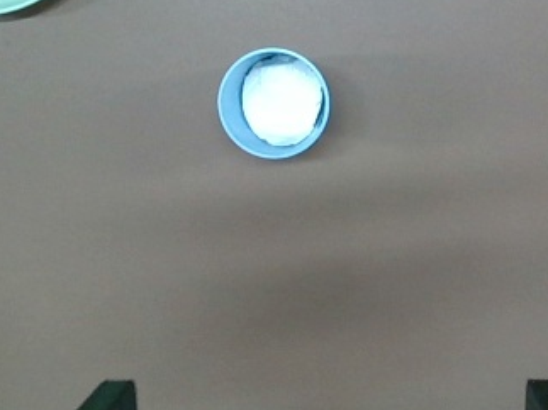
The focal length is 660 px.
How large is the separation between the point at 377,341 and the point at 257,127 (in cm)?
22.7

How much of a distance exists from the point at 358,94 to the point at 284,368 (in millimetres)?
265

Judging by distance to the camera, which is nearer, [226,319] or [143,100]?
[143,100]

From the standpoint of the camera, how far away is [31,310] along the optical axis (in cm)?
64.2

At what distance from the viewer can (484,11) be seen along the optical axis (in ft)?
1.74

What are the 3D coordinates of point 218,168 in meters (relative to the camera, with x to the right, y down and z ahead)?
(-0.047, -0.033, 0.591)

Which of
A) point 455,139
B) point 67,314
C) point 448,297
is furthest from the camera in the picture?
point 67,314

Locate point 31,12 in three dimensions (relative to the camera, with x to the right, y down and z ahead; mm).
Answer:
(-201, -162, 573)

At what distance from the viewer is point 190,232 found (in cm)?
60.8

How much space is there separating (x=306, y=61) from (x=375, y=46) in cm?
7.2

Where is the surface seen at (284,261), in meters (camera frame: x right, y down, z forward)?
(0.011, 0.051, 0.606)

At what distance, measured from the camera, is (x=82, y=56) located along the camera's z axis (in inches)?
22.75

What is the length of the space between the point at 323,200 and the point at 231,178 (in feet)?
0.27

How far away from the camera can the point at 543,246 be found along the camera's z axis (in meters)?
0.58

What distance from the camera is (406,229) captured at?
0.59 meters

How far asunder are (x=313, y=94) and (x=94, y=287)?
26.5 cm

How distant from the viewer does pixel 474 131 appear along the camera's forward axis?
0.56m

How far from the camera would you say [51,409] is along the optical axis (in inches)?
26.19

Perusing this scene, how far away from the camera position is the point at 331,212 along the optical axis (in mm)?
590

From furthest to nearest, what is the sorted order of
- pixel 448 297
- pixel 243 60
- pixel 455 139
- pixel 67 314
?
pixel 67 314 > pixel 448 297 > pixel 455 139 > pixel 243 60

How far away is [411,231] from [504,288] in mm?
104

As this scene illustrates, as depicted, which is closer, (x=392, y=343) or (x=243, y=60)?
(x=243, y=60)

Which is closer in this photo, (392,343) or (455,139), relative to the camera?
(455,139)
